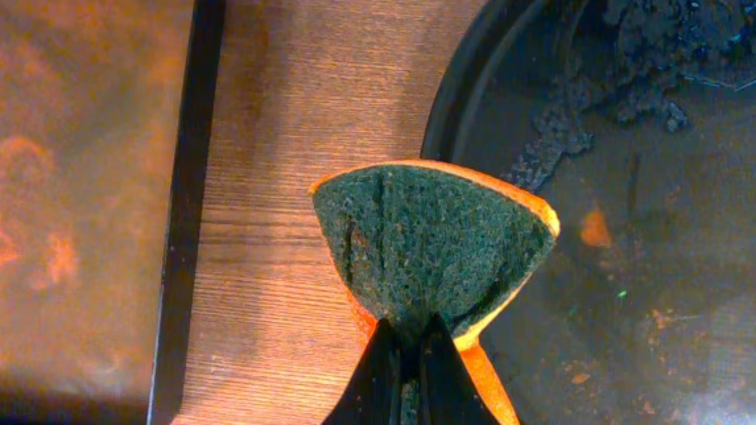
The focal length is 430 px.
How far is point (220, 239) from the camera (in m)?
0.236
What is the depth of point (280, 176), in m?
0.236
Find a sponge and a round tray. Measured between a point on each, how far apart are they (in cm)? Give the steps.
Sponge: at (438, 234), depth ~ 9.2 cm
Round tray: at (668, 326), depth ~ 22.7 cm
Offset across the image ~ 14.6 cm
Depth offset = 22.7 - 9.2 = 13.5 cm
Straight-line distance = sqrt(offset across the image**2 + depth offset**2) = sqrt(14.6**2 + 13.5**2) = 19.9 cm
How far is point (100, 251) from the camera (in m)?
0.233
